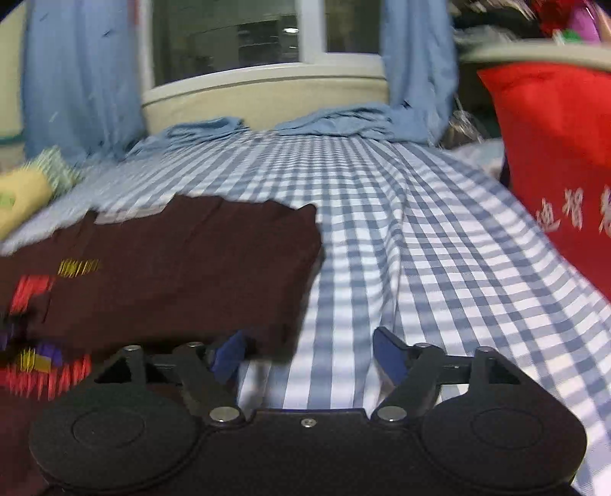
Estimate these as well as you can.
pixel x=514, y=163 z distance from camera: 34.8 cm
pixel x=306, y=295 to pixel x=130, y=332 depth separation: 6.3 cm
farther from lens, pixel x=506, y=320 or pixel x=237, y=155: Pixel x=237, y=155
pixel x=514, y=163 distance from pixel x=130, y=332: 54.3 cm
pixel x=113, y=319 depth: 21.6 cm
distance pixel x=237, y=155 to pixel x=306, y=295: 63.2 cm
